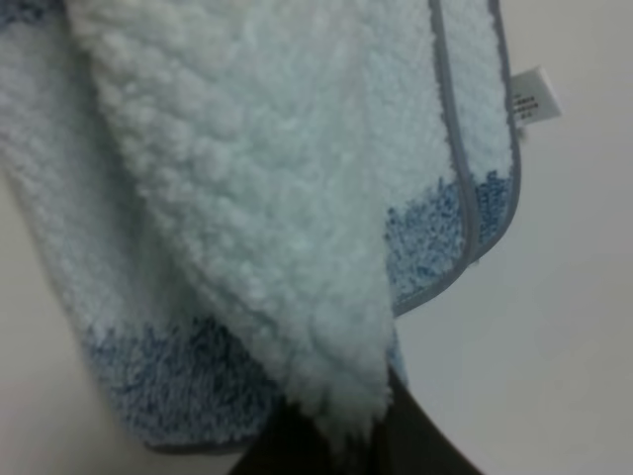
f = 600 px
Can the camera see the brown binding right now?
no
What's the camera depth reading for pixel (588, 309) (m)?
about 0.282 m
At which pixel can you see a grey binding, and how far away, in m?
(469, 198), 0.224 m
